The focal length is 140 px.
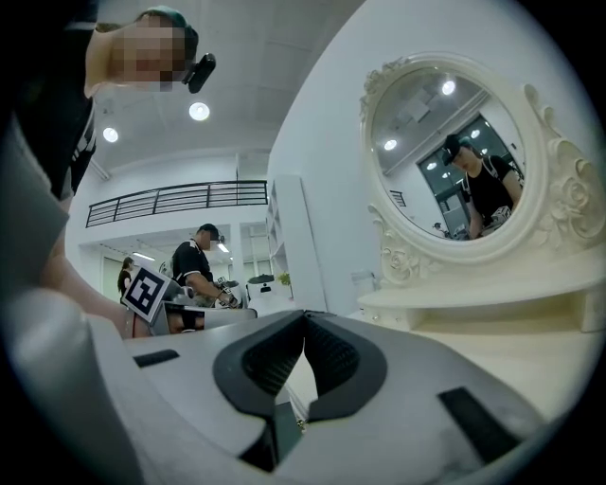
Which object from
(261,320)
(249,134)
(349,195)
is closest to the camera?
(261,320)

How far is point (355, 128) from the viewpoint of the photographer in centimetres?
58.3

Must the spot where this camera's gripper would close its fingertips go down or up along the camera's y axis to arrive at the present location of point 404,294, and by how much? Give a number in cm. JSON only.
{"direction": "down", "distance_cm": 10.9}

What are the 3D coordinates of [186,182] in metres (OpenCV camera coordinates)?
(-3.382, -1.637, 3.284)

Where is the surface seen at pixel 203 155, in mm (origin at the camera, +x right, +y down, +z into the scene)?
(-3234, -2690, 3673)

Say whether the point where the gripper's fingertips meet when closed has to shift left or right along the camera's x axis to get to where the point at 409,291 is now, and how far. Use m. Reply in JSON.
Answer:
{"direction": "right", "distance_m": 0.330}

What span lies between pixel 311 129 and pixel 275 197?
0.741 m

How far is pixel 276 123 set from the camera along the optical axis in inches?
149.81

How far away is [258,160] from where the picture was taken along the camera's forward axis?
4.231m

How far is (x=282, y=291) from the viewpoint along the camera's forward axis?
5.051 ft

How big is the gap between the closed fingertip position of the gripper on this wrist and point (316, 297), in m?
1.031

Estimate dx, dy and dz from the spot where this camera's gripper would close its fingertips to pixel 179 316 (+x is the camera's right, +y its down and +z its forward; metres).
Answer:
(-0.161, 0.053, 0.036)

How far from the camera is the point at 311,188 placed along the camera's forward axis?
1.145 metres

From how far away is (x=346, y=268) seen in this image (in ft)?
2.617

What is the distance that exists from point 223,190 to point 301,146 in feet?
10.092

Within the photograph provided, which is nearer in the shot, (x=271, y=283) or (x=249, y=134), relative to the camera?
(x=271, y=283)

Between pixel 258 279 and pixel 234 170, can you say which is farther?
pixel 234 170

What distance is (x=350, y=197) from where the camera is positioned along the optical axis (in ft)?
2.311

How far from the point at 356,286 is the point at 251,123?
5133mm

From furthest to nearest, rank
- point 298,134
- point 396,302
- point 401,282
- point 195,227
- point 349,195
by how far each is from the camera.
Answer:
1. point 195,227
2. point 298,134
3. point 349,195
4. point 401,282
5. point 396,302

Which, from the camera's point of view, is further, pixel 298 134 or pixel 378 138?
pixel 298 134

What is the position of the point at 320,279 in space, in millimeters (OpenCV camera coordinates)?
(137, 324, 1100)

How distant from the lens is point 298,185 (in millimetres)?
1317

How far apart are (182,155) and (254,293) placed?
15.960ft

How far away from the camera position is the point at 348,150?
0.660m

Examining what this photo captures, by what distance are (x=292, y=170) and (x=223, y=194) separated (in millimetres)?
2652

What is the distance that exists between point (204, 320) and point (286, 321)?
14.8 cm
